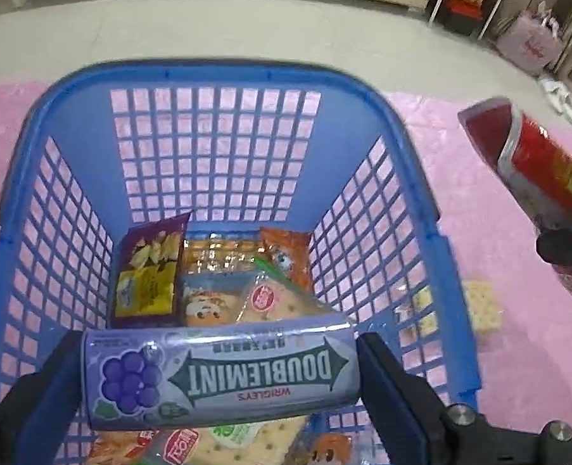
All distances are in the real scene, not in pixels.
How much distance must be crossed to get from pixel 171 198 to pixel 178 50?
0.974m

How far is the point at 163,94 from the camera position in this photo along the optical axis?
17.8 cm

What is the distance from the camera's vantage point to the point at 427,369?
0.145m

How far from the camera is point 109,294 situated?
0.230 metres

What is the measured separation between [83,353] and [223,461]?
10.3cm

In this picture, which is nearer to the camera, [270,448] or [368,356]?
[368,356]

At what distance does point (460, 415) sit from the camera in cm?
7.6

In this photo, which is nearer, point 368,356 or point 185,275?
point 368,356

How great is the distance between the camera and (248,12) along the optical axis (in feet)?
3.918

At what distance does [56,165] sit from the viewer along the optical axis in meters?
0.157

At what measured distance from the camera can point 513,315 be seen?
29.5 cm

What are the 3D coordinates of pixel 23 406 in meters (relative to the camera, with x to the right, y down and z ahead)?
(-0.055, 0.039, 0.064)

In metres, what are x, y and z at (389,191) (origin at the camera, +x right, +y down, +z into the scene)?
(0.051, -0.020, 0.183)

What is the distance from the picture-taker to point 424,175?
0.169 metres

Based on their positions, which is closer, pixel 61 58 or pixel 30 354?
pixel 30 354

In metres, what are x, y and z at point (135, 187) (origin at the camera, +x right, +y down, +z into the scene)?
(-0.093, -0.028, 0.227)

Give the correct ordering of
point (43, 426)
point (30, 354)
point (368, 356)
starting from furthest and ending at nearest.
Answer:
point (30, 354) > point (368, 356) > point (43, 426)

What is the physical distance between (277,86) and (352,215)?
8.2cm

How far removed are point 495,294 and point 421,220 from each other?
7.82 inches

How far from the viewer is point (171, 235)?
231 mm

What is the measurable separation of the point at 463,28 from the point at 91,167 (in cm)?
177.5

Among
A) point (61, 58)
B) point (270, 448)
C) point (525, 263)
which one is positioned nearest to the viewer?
point (270, 448)

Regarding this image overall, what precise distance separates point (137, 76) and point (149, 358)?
0.137 metres
